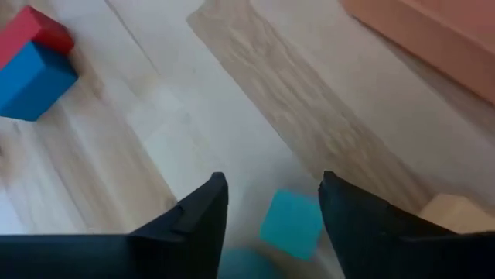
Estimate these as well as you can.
To aim directly at the blue block at (39, 76), the end effector must shift, in its own camera frame, up.
Distance from the fingertips to the red block at (32, 26): 0.23 metres.
To line the gripper up with the blue block at (39, 76), it needs to move 0.17 metres left.
The blue block at (39, 76) lies ahead of the gripper tips, along the gripper axis, by 0.10 metres.
